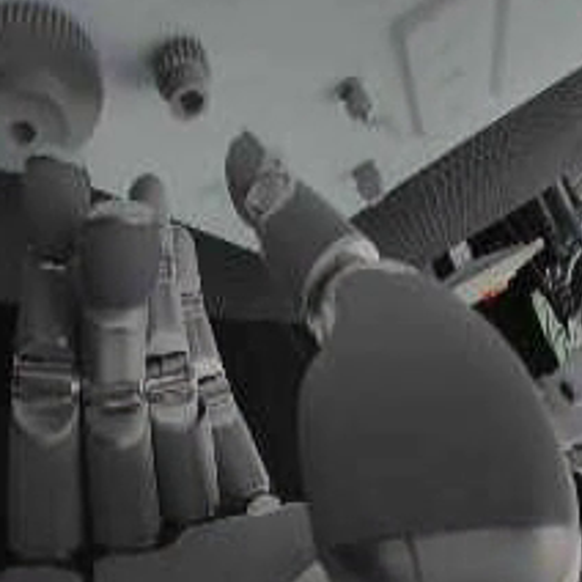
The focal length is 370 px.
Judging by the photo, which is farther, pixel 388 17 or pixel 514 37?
pixel 514 37

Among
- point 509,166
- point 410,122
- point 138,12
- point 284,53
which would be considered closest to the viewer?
point 138,12

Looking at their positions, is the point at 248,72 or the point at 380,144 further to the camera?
the point at 380,144

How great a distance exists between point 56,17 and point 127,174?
88 mm

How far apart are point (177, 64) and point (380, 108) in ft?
0.448

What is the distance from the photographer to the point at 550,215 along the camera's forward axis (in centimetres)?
127.7

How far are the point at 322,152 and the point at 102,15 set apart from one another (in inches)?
6.16

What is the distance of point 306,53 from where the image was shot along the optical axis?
6.25 inches

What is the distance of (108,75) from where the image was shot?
0.412 feet

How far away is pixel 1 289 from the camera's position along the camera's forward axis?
7.99 inches

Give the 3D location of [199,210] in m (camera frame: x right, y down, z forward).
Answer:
(-0.059, -0.042, 0.233)

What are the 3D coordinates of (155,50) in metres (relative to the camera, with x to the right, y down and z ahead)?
(-0.052, -0.075, 0.126)

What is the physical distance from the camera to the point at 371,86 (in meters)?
0.196

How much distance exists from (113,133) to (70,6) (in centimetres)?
5.8

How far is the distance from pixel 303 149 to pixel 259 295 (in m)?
0.238

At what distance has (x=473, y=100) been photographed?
24.0 cm

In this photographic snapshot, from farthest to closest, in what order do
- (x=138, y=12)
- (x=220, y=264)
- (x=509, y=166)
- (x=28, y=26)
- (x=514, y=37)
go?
1. (x=509, y=166)
2. (x=220, y=264)
3. (x=514, y=37)
4. (x=138, y=12)
5. (x=28, y=26)

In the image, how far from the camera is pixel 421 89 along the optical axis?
0.204 meters

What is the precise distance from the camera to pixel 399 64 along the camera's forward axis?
187 millimetres

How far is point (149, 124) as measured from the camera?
15.6 cm

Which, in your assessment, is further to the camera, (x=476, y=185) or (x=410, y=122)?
(x=476, y=185)

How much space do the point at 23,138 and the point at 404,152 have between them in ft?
0.846

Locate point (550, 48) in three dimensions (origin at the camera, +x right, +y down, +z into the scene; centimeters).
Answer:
(19.2, -14.4, 21.3)
